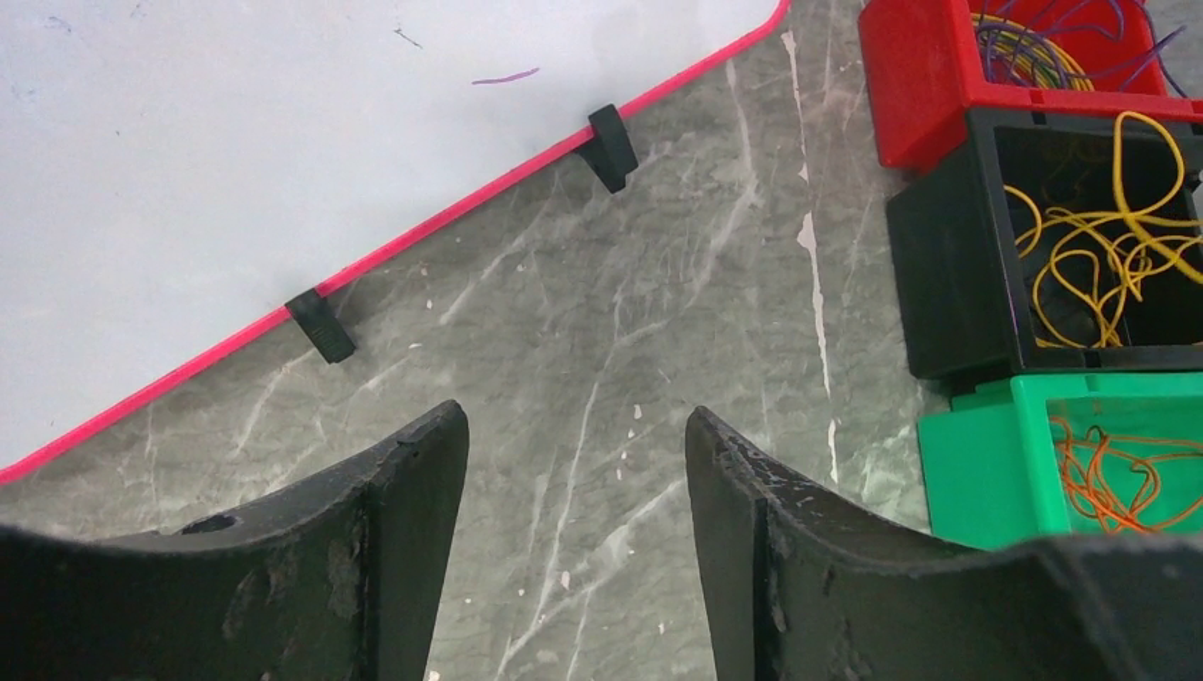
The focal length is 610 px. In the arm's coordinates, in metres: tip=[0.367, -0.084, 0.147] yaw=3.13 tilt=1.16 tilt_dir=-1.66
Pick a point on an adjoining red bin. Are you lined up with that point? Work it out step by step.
Adjoining red bin: pixel (925, 77)
Spot straight below the gripper: (533, 458)
Error right in the picture ≈ 0.182 m
Error up in the picture ≈ 0.189 m
Picture right, in the arm's axes = (cos(yaw), sin(yaw)) = (cos(3.13), sin(3.13)) = (-1.000, 0.012)
Picture up, in the arm's axes = (-sin(yaw), cos(yaw)) = (-0.012, -1.000)
Move = error right × picture right + error up × picture up = 0.182 × (-1.000, 0.012) + 0.189 × (-0.012, -1.000) = (-0.184, -0.187) m
New position = tip + move = (0.367, -0.084) + (-0.184, -0.187) = (0.183, -0.271) m
Distance to move = √((-0.184)² + (-0.187)²) = 0.262 m
Lined up (within 0.02 m)? 0.262 ≥ 0.02, so no
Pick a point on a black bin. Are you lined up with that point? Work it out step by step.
Black bin: pixel (958, 220)
Spot straight below the gripper: (533, 458)
Error right in the picture ≈ 0.187 m
Error up in the picture ≈ 0.110 m
Picture right, in the arm's axes = (cos(yaw), sin(yaw)) = (cos(3.13), sin(3.13)) = (-1.000, 0.012)
Picture up, in the arm's axes = (-sin(yaw), cos(yaw)) = (-0.012, -1.000)
Move = error right × picture right + error up × picture up = 0.187 × (-1.000, 0.012) + 0.110 × (-0.012, -1.000) = (-0.188, -0.108) m
New position = tip + move = (0.367, -0.084) + (-0.188, -0.108) = (0.179, -0.192) m
Distance to move = √((-0.188)² + (-0.108)²) = 0.217 m
Lined up (within 0.02 m)? 0.217 ≥ 0.02, so no
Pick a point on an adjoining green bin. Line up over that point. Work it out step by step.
Adjoining green bin: pixel (992, 474)
Spot straight below the gripper: (533, 458)
Error right in the picture ≈ 0.196 m
Error up in the picture ≈ -0.005 m
Picture right, in the arm's axes = (cos(yaw), sin(yaw)) = (cos(3.13), sin(3.13)) = (-1.000, 0.012)
Picture up, in the arm's axes = (-sin(yaw), cos(yaw)) = (-0.012, -1.000)
Move = error right × picture right + error up × picture up = 0.196 × (-1.000, 0.012) + (-0.005) × (-0.012, -1.000) = (-0.196, 0.007) m
New position = tip + move = (0.367, -0.084) + (-0.196, 0.007) = (0.171, -0.077) m
Distance to move = √((-0.196)² + 0.007²) = 0.196 m
Lined up before the move (within 0.02 m)? 0.196 ≥ 0.02, so no
